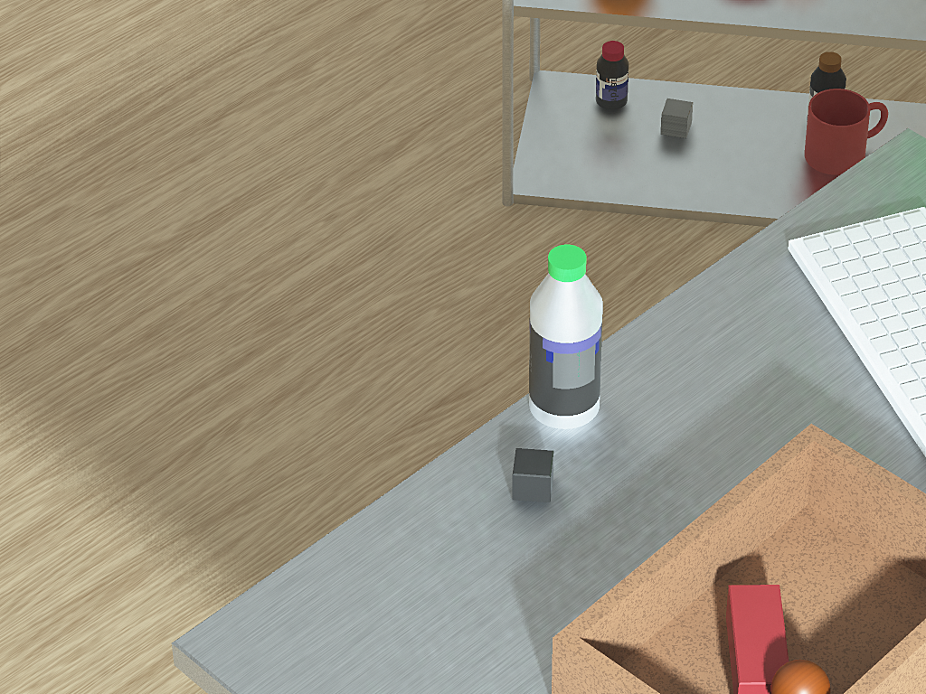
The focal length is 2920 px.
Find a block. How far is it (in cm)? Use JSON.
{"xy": [533, 475], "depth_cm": 229.6}
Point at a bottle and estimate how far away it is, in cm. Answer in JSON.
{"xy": [565, 342], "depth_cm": 230.9}
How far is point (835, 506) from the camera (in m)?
2.283
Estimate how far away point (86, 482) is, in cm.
359.0
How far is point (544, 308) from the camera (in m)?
2.300
